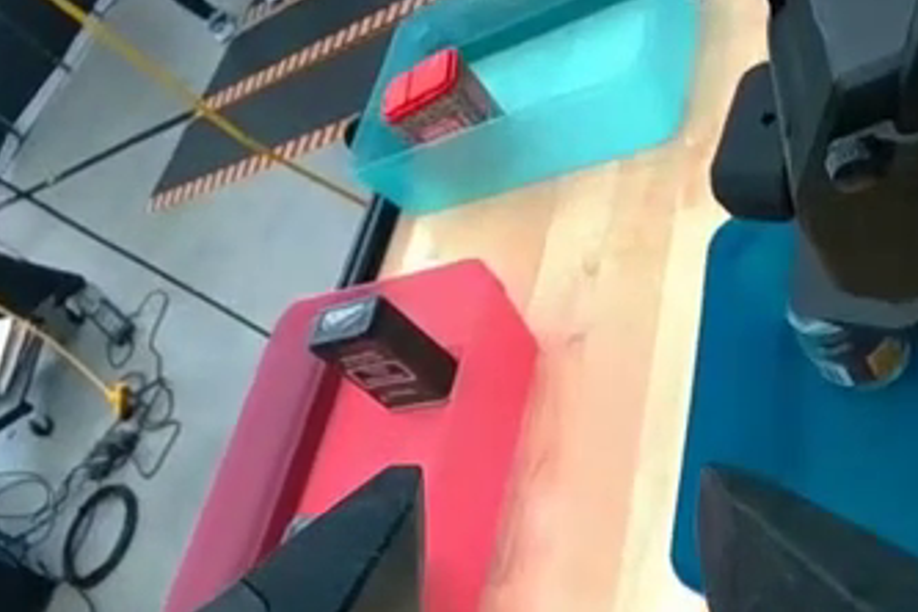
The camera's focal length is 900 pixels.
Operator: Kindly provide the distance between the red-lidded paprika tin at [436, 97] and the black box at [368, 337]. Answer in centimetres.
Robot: 20.8 centimetres.
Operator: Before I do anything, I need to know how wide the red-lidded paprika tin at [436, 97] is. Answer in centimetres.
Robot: 7.0 centimetres.
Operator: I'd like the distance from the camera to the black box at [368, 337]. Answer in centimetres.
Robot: 53.2 centimetres.
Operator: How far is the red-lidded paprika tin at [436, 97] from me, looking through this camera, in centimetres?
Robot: 63.9 centimetres.
